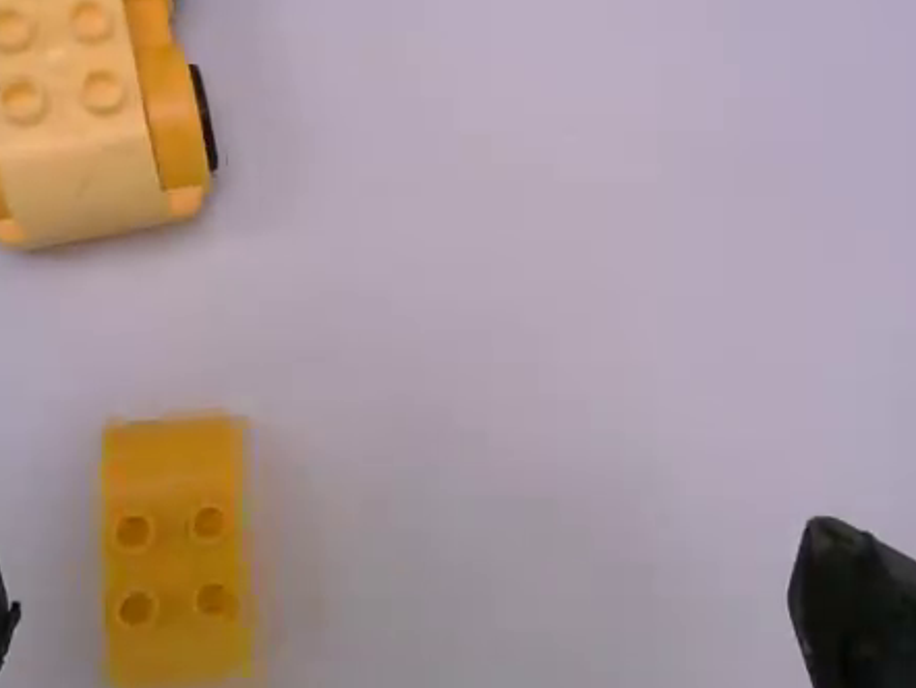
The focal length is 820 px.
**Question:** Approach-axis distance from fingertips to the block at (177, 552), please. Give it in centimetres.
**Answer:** 6.0 centimetres

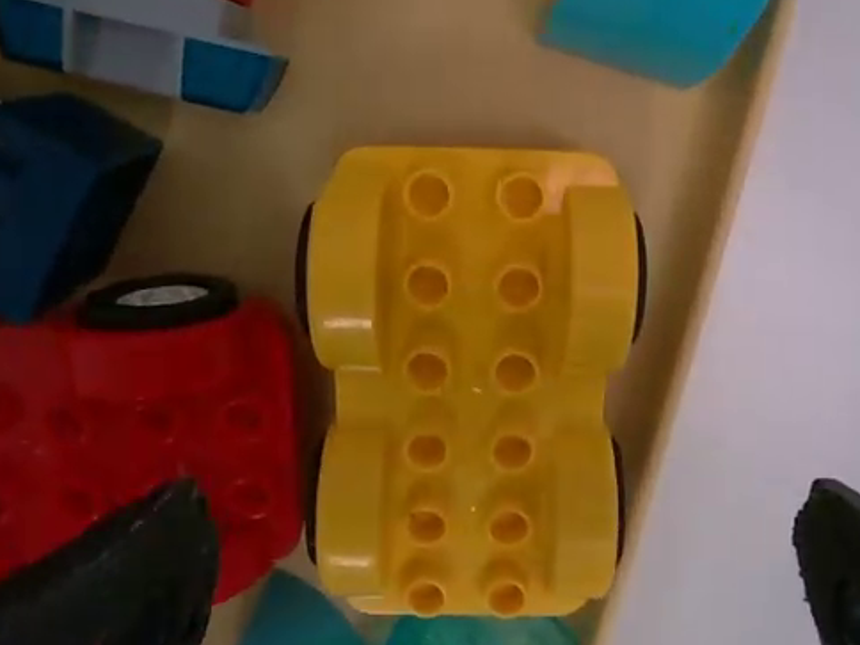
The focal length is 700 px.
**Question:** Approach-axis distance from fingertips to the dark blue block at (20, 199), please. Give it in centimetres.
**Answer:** 3.3 centimetres

